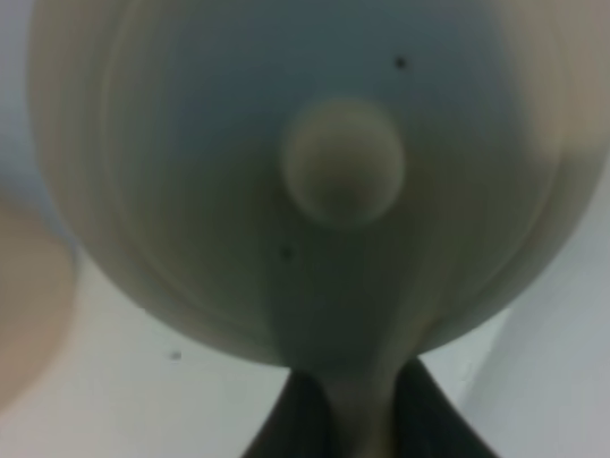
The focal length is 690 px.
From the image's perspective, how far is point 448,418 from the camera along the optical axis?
9.6 centimetres

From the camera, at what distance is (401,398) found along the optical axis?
0.334 feet

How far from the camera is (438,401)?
0.332 ft

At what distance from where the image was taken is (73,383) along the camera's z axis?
0.25 m

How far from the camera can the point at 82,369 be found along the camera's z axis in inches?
9.77

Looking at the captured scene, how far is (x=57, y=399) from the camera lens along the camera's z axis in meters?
0.25

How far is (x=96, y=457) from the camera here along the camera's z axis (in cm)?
27.4

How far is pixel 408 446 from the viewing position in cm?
9.4
